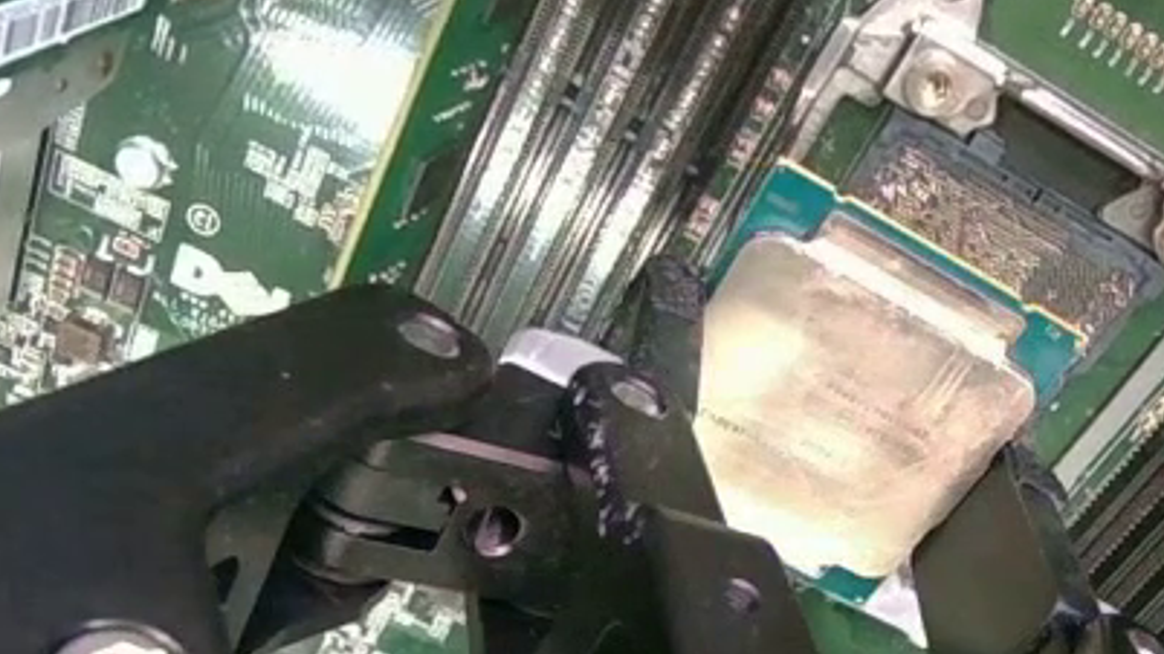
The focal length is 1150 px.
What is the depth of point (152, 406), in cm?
7.9
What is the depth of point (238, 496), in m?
0.078
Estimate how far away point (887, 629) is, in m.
0.224
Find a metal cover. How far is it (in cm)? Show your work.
Position in the image: (867, 392)
Endpoints: (704, 331), (974, 477)
Span in the image = √((974 - 704)² + (477 - 331)²) = 307 px
Physical span ≈ 4.0 cm
Depth = focal length · physical span / span in the image = 1150 · 4.0 / 307 = 15.0 cm
